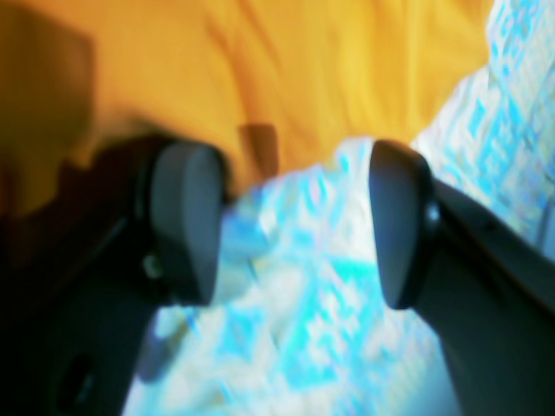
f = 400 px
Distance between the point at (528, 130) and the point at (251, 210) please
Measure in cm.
39.1 cm.
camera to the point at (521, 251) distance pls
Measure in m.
0.070 m.
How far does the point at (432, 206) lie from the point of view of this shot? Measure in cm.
8.4 cm.
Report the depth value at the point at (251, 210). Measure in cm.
17.6 cm.
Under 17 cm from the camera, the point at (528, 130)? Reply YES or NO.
NO.
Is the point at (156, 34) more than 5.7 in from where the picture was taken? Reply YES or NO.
NO.
